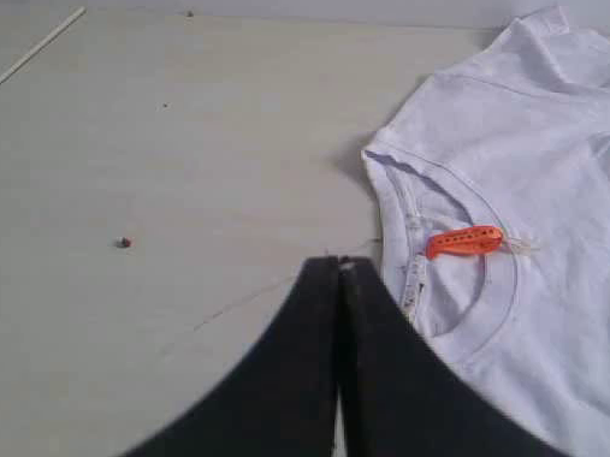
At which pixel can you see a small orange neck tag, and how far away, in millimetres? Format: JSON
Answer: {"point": [465, 239], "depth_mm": 369}
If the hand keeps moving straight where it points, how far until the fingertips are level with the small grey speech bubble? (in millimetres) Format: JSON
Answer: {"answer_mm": null}
